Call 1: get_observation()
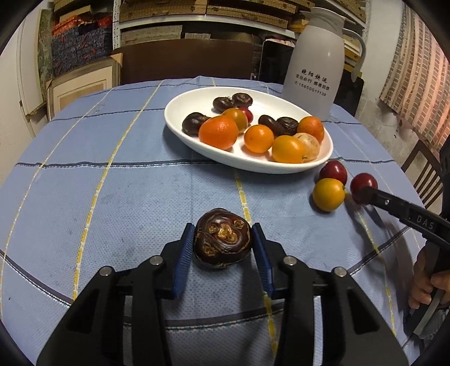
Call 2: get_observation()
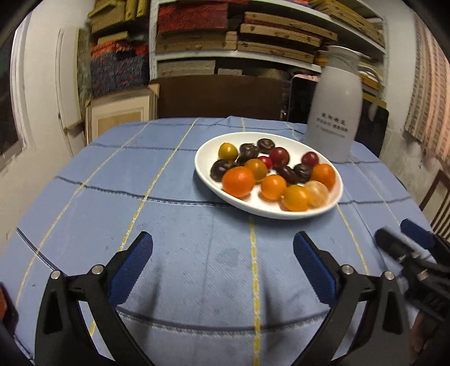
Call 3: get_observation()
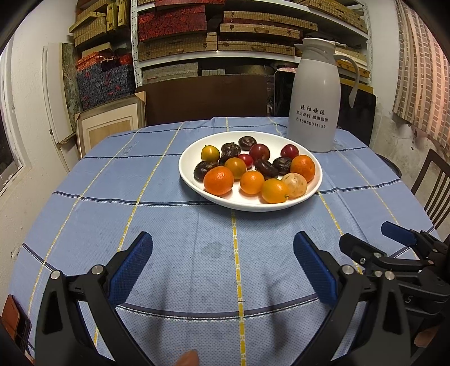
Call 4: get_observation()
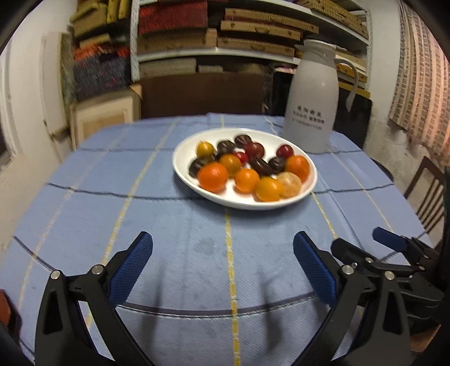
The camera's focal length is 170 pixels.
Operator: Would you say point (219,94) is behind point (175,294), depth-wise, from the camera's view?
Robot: Yes
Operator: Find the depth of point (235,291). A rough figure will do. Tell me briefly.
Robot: About 0.16 m from the camera.
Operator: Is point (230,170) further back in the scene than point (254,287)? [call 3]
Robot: Yes
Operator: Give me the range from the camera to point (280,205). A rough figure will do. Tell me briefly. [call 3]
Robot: 0.20 m or so.
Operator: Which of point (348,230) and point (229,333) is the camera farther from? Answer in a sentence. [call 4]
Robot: That would be point (348,230).
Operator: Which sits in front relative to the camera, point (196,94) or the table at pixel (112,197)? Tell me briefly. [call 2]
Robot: The table at pixel (112,197).
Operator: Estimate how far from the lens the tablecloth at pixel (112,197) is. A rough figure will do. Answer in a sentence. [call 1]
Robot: It's roughly 0.15 m from the lens.
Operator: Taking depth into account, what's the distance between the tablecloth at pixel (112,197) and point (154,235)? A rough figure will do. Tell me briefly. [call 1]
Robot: Straight line: 0.07 m.
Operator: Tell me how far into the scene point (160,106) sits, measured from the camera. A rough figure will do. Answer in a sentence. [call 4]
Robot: Point (160,106) sits about 1.02 m away.
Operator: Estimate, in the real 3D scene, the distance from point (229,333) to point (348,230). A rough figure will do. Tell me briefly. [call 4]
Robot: Looks like 0.22 m.
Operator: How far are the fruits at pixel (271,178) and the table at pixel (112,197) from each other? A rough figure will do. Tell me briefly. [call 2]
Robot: Just about 0.25 m.
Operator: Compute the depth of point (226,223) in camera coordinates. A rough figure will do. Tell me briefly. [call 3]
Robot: About 0.23 m.
